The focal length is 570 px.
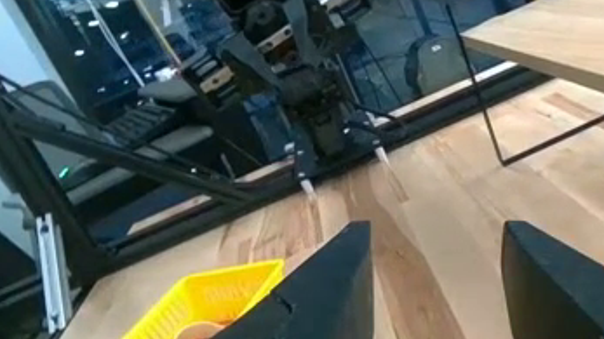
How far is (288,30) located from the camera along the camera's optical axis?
0.521 meters

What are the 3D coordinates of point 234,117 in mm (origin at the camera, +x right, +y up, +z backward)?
(-135, 110, -1221)

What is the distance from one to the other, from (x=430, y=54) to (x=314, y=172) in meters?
2.863

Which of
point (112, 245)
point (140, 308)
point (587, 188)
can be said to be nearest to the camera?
point (587, 188)

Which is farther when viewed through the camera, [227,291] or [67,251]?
[67,251]

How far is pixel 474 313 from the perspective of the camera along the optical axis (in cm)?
38.2

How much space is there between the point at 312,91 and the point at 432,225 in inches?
10.64

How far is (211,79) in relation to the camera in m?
0.538

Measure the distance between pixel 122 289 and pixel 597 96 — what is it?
61.8cm

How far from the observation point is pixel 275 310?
0.236 feet

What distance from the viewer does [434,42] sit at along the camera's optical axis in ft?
11.170

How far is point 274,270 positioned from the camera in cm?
46.1

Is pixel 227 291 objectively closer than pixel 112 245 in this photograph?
Yes

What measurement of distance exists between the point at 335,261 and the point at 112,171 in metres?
1.157

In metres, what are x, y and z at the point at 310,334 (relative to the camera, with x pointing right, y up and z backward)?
(0.001, -0.019, -0.065)

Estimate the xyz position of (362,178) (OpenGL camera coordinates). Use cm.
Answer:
(8.0, -1.1, -71.9)

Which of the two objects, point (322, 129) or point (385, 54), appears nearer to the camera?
point (322, 129)

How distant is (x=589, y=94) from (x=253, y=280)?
44.6 centimetres

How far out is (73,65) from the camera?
4019 mm

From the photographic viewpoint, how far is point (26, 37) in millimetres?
3929

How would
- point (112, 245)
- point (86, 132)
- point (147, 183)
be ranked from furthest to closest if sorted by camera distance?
point (147, 183) → point (112, 245) → point (86, 132)

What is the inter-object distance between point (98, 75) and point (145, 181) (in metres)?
3.116

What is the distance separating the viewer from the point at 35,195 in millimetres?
783
